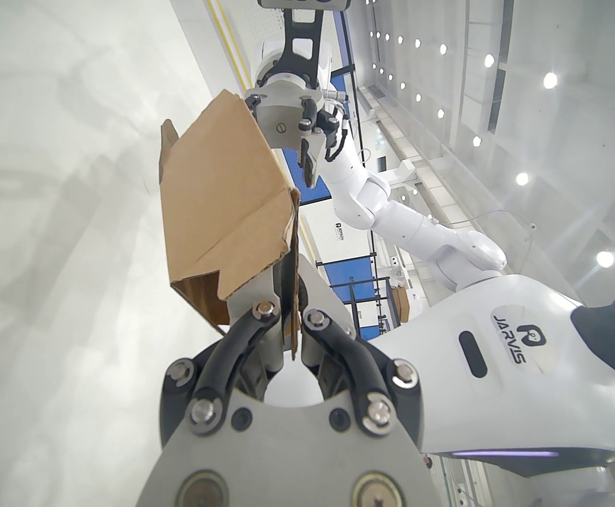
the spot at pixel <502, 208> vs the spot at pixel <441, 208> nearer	the spot at pixel <502, 208>
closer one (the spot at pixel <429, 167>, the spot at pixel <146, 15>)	the spot at pixel <146, 15>
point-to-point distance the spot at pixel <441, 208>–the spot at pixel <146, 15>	596cm
